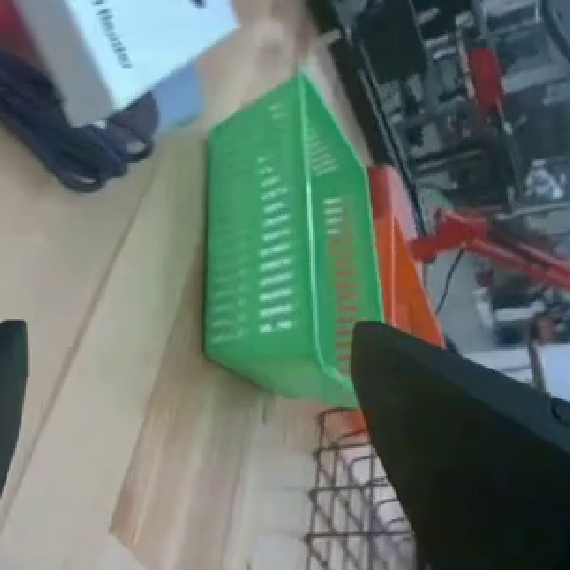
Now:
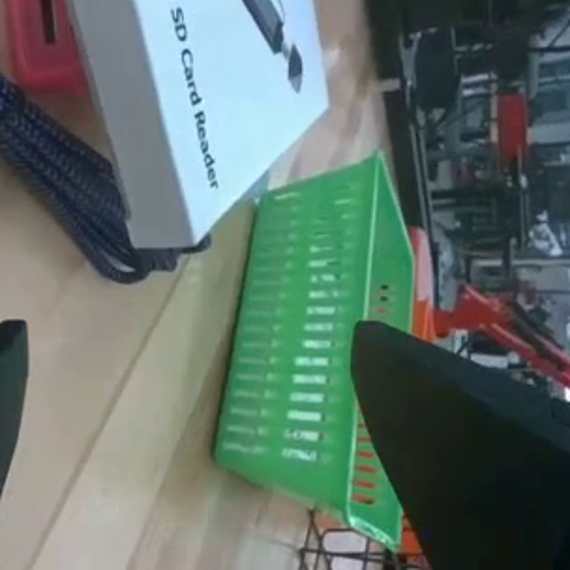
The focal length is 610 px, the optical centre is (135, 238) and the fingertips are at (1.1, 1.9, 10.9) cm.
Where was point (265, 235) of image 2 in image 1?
[217, 161]
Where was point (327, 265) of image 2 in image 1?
[272, 171]
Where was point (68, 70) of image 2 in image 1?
[3, 12]
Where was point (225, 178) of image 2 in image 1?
[139, 63]
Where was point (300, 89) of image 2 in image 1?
[204, 8]
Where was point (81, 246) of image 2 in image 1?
[46, 164]
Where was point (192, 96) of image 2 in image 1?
out of view
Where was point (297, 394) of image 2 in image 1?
[265, 281]
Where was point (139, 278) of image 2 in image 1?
[99, 186]
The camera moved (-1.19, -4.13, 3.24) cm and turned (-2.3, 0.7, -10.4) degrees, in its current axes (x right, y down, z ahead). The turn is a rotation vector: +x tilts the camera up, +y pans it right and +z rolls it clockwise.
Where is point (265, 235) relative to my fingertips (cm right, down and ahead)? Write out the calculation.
Match in image 1: (217, 161)
Lens distortion: small
With the camera's turn undone = (217, 161) rotated by (2.3, -0.7, 10.4) degrees = (225, 152)
Disparity in y = 152 - 235 = -83 px
Pixels from centre = 152 - 238 = -86 px
Depth = (focal length · move down - pixels from centre · move ahead) / disparity = (610 · (-4.13) - (-86) · 3.24) / (-83) = (-2519.3 - (-278.64)) / (-83) = -2240.66 / (-83) = 27.0 cm
Right of the camera = (x - centre x) · depth / focal length = (265 - 135) · 27.0 / 610 = 5.8 cm
Down from the camera = (y - centre y) · depth / focal length = (235 - 238) · 27.0 / 610 = -0.1 cm
From the fingertips = (right, down, depth) - fingertips = (5.8, -0.1, 27.0) - (1.1, 1.9, 10.9) = (4.7, -2.0, 16.1) cm
Between the fingers? no
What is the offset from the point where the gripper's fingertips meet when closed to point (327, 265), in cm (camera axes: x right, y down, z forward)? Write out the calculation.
Match in image 1: (272, 171)
Lens distortion: small
With the camera's turn undone = (272, 171) rotated by (2.3, -0.7, 10.4) degrees = (277, 172)
Disparity in y = 172 - 265 = -93 px
Pixels from centre = 172 - 238 = -66 px
Depth = (focal length · move down - pixels from centre · move ahead) / disparity = (610 · (-4.13) - (-66) · 3.24) / (-93) = (-2519.3 - (-213.84)) / (-93) = -2305.46 / (-93) = 24.8 cm
Right of the camera = (x - centre x) · depth / focal length = (327 - 135) · 24.8 / 610 = 7.8 cm
Down from the camera = (y - centre y) · depth / focal length = (265 - 238) · 24.8 / 610 = 1.1 cm
From the fingertips = (right, down, depth) - fingertips = (7.8, 1.1, 24.8) - (1.1, 1.9, 10.9) = (6.7, -0.8, 13.9) cm
Between the fingers? no
